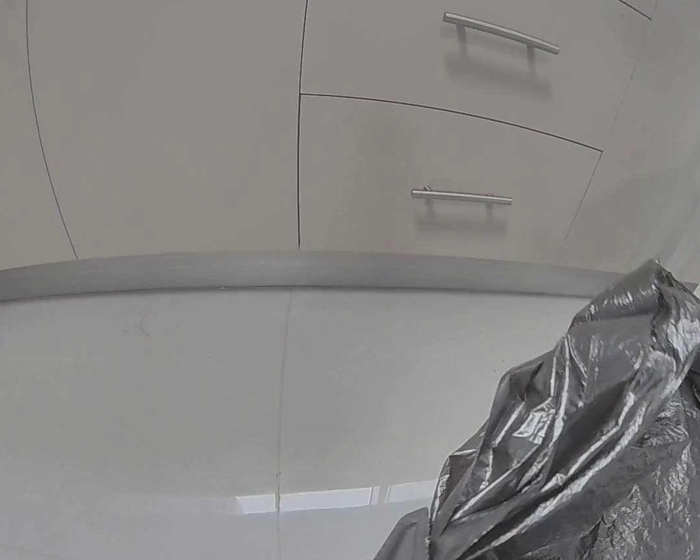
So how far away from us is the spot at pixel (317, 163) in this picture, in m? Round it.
0.46 m
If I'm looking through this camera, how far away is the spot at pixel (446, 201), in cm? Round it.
49 cm
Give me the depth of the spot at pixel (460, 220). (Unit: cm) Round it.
51 cm
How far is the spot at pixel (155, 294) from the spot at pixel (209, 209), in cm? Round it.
24 cm
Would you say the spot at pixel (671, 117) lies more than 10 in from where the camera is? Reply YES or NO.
YES
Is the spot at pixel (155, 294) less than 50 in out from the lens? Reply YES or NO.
YES
